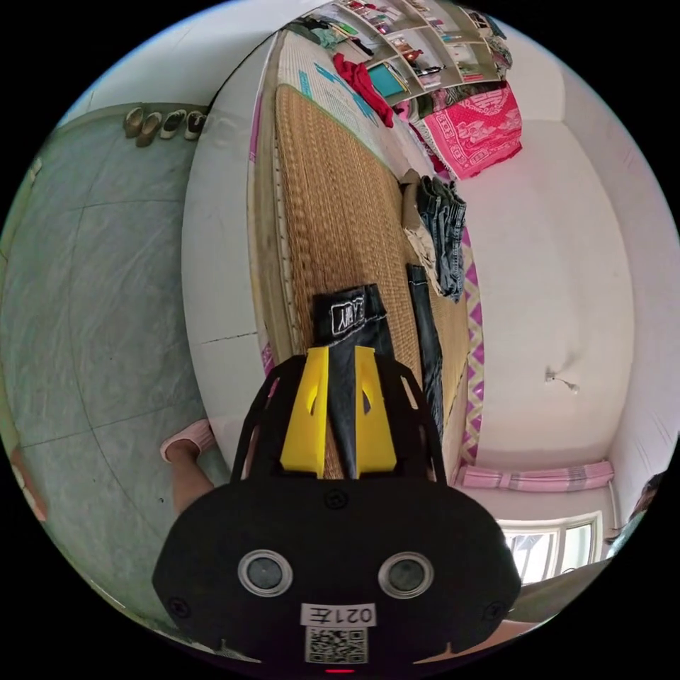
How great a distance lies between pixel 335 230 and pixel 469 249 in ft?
6.339

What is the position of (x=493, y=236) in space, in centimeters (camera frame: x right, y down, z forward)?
(138.1, -99.8, 134.4)

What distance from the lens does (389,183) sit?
0.405 metres

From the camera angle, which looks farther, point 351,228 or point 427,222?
point 427,222

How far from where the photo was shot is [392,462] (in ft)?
0.204

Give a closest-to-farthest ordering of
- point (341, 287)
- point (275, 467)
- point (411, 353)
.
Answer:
point (275, 467), point (341, 287), point (411, 353)

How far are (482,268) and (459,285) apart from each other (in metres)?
1.390

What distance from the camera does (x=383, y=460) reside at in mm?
63

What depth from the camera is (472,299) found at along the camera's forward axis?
1.647m

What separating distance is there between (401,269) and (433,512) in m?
0.440

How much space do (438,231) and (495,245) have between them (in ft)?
5.084

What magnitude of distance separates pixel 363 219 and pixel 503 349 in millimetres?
1983

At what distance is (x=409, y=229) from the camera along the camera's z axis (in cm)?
41.7

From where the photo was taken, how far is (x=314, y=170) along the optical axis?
20.1 centimetres

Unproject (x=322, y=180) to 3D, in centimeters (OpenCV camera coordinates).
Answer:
(-2.4, -22.0, 21.3)

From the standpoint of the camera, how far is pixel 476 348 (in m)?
1.733

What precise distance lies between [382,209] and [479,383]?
6.795ft

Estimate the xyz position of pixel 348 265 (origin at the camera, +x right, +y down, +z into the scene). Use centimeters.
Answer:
(1.1, -10.8, 25.5)

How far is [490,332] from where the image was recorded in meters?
1.608

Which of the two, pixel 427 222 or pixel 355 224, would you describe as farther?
pixel 427 222

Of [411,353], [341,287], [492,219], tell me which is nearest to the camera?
[341,287]

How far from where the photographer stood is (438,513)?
0.135 ft

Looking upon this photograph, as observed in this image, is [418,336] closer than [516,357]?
Yes
